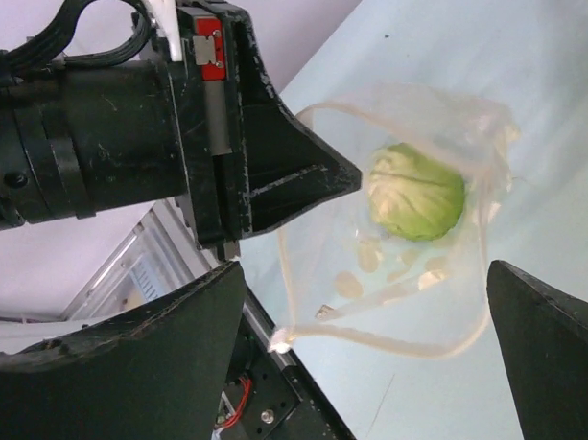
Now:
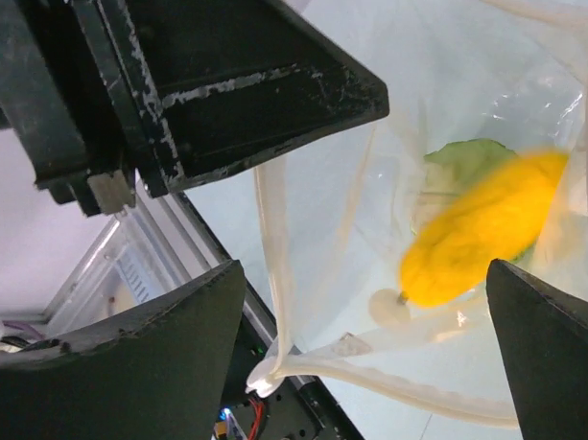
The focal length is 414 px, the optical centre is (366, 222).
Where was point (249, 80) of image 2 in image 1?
moved
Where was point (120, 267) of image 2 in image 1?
[134, 274]
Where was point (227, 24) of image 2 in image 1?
moved
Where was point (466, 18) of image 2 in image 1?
[425, 74]
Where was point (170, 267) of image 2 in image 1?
[178, 272]
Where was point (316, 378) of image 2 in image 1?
[297, 358]
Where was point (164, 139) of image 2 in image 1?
moved
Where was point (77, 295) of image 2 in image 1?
[93, 299]
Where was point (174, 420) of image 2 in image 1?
on the gripper
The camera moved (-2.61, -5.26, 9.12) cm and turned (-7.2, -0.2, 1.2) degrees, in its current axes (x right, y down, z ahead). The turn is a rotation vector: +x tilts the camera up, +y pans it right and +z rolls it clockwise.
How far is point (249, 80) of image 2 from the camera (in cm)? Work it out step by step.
Same point in image 1: it moved, so can't triangulate
Estimated depth ≈ 12.3 cm
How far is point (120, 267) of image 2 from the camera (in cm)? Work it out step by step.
Same point in image 1: (134, 274)
Lens distortion: small
Without the rotation = (134, 274) rotated by (7.2, 0.2, -1.2) degrees = (138, 226)
Disparity in y = 226 − 267 = -41 px
Pixels from centre = 226 − 222 = 4 px
Depth = (focal length × move down − pixels from centre × move ahead) / disparity = (414 × (-5.26) − 4 × 9.12) / (-41) = (-2177.64 − 36.48) / (-41) = -2214.12 / (-41) = 54.0 cm
